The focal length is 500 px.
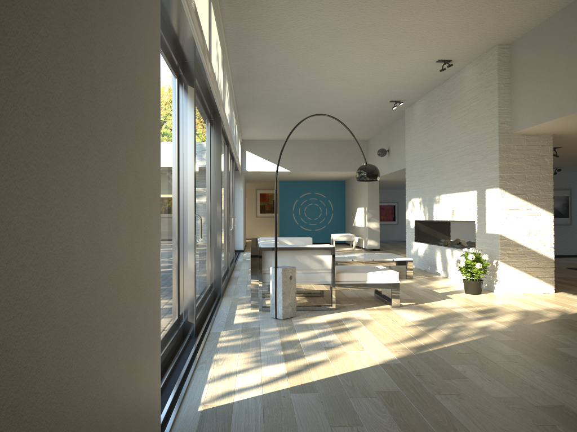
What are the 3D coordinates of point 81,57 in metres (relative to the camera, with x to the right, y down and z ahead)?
(-0.47, -0.35, 1.13)

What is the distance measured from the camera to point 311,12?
16.8 ft

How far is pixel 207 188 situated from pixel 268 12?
1975 millimetres

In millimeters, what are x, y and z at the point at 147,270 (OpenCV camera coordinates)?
(-513, 221, 1817)

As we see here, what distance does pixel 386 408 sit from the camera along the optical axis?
8.08 ft

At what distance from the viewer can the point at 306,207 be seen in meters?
17.1

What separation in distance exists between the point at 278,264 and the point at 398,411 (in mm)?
2789

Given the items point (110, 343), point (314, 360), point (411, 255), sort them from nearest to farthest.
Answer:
point (110, 343) → point (314, 360) → point (411, 255)

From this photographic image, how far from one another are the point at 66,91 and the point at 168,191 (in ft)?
8.36

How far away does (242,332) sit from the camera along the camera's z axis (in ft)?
13.4

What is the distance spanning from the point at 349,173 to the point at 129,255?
43.1 feet

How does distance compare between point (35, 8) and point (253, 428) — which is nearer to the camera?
point (35, 8)

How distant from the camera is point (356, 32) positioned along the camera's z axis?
5688mm

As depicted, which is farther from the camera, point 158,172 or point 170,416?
point 170,416

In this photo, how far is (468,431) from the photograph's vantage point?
2.19 meters

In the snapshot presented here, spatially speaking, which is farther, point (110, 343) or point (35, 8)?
point (110, 343)

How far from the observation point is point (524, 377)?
2.92m

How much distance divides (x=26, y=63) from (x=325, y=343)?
3224mm

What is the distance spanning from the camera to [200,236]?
4049mm

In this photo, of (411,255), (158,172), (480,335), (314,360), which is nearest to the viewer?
(158,172)

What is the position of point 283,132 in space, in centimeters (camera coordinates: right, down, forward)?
(-13, -192, 1239)

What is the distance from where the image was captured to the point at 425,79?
7633mm

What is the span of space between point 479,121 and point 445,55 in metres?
0.97
